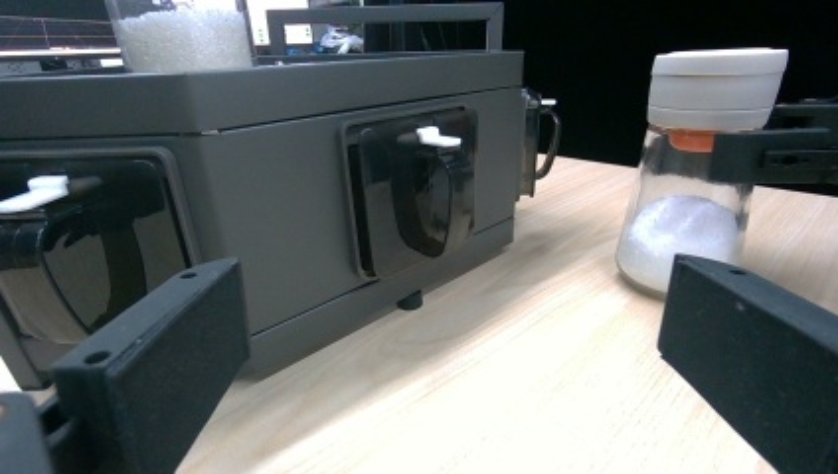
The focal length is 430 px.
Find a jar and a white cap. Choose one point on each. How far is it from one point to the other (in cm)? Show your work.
Jar: at (178, 34), depth ~ 17.9 cm
White cap: at (714, 87), depth ~ 19.5 cm
Offset across the image ~ 23.7 cm
Depth offset = 19.5 - 17.9 = 1.6 cm
Distance = sqrt(offset across the image**2 + depth offset**2) = sqrt(23.7**2 + 1.6**2) = 23.8 cm
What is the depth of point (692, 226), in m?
0.225
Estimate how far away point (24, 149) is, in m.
0.153
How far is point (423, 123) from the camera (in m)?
0.207
